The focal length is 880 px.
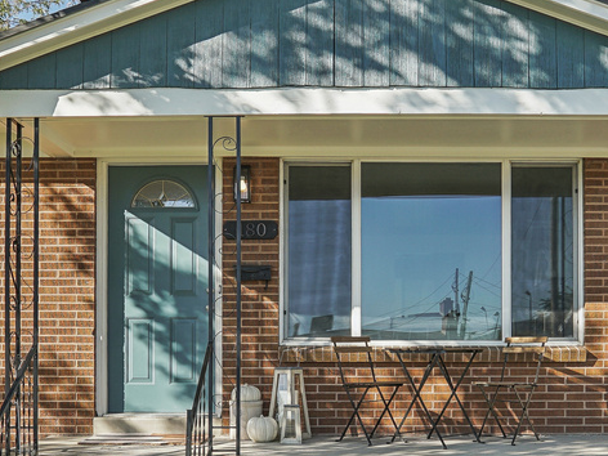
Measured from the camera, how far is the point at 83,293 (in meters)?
7.50

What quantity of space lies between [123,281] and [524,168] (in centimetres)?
362

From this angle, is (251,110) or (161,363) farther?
(161,363)

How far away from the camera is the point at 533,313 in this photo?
295 inches

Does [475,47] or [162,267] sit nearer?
[475,47]

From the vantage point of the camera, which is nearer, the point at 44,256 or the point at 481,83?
the point at 481,83

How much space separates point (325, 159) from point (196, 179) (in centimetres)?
113

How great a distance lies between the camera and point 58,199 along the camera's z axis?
300 inches

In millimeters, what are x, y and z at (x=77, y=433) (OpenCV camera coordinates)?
(-1899, 1730, 7391)

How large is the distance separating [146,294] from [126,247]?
1.43 ft

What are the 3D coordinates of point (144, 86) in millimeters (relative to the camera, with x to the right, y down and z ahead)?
(-1121, -989, 6411)

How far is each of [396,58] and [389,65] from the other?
64 mm

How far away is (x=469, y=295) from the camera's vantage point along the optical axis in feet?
24.8

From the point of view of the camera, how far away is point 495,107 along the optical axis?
6.21m

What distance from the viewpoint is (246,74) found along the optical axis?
6380mm

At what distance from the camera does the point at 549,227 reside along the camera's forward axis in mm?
7586

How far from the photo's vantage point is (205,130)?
7153 millimetres

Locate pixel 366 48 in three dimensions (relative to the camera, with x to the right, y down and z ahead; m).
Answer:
(0.45, -1.27, 6.36)

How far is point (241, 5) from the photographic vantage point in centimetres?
644

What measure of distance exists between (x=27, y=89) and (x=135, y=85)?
758 millimetres

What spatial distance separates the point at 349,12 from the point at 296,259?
2219 millimetres
